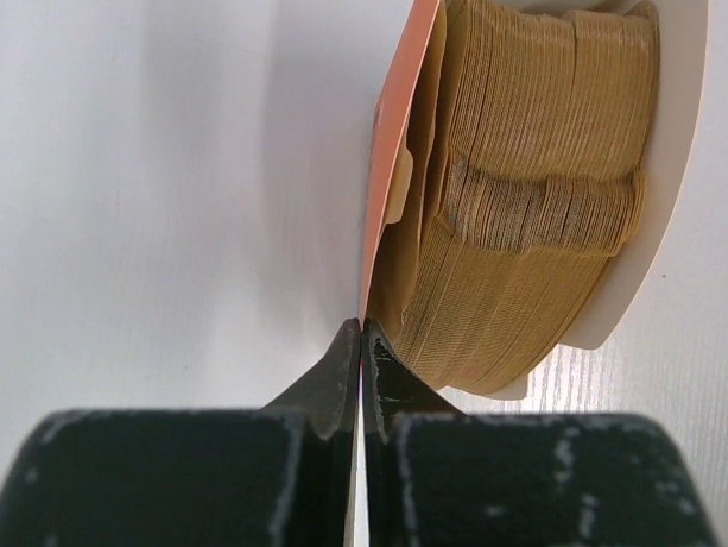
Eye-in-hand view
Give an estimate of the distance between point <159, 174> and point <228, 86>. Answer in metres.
0.053
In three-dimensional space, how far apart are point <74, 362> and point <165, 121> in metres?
0.124
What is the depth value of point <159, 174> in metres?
0.222
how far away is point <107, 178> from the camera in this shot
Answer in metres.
0.223
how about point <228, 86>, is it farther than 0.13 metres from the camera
yes
